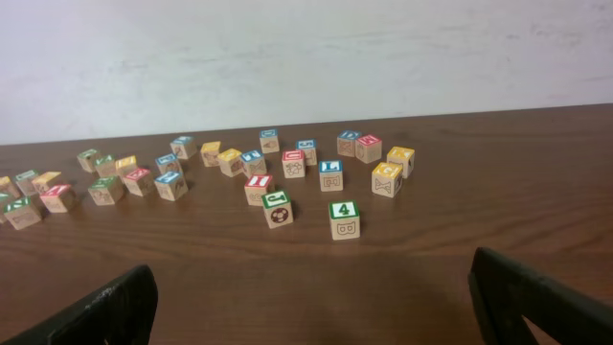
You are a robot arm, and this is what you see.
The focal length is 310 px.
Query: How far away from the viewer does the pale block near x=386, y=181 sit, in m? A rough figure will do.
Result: 0.39
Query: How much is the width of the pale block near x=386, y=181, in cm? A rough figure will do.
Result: 4
